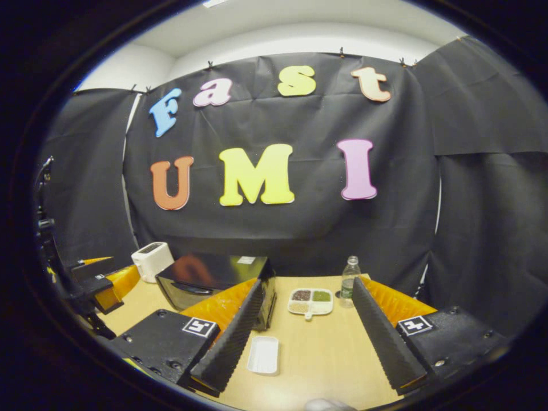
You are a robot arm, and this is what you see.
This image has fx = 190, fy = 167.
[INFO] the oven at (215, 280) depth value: 44 cm
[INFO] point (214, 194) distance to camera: 82 cm
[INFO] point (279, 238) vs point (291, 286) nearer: Point (291, 286)
